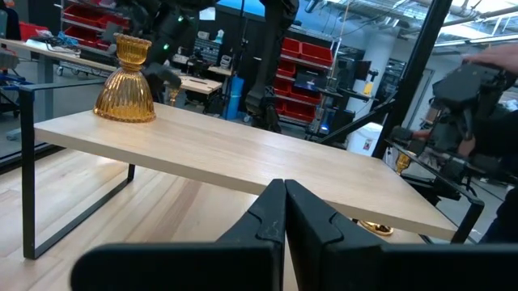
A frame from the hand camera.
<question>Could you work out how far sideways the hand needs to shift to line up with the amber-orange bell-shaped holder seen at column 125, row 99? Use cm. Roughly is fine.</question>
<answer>16 to the left</answer>
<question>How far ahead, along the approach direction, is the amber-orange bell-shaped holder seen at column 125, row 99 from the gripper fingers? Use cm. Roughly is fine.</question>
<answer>19</answer>
